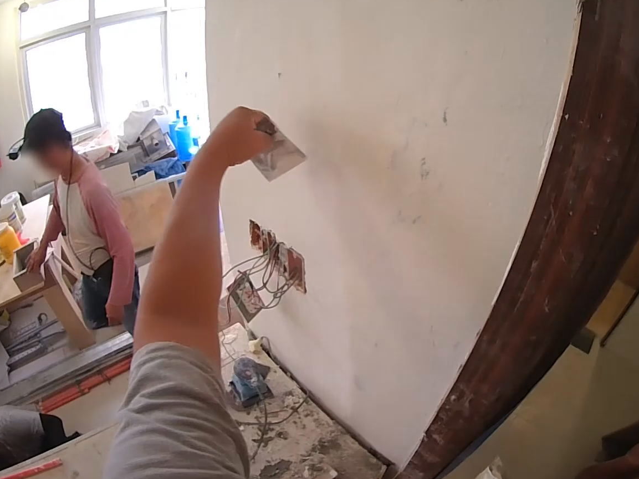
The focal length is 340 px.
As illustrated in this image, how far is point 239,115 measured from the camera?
449mm

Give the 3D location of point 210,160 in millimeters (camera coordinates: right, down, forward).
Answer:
(-145, -100, 419)

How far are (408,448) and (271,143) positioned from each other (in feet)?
2.50

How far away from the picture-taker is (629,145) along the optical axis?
0.18m

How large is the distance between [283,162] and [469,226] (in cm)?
29.8

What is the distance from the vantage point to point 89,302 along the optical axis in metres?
1.43

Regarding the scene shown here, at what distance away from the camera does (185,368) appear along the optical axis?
0.887 ft

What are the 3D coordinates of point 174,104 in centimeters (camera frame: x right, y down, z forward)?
(-154.8, -135.0, 311.7)

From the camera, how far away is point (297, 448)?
858 mm

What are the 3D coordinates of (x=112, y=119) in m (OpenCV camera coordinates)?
(-2.068, -1.100, 2.714)

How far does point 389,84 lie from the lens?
0.38 m

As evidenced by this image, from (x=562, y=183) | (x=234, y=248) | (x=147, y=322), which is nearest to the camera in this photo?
(x=562, y=183)

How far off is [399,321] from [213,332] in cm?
31.0

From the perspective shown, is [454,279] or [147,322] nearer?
[147,322]

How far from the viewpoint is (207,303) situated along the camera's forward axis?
370 millimetres

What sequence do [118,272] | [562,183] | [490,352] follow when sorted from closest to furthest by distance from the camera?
[562,183] → [490,352] → [118,272]

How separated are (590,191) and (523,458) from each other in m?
1.99

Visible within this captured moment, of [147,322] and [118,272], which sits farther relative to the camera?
[118,272]

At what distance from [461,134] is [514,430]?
210.8 cm

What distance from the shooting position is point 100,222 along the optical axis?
1.14 meters

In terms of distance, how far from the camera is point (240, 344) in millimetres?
1171

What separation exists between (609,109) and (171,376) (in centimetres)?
43.1

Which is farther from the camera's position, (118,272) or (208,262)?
(118,272)
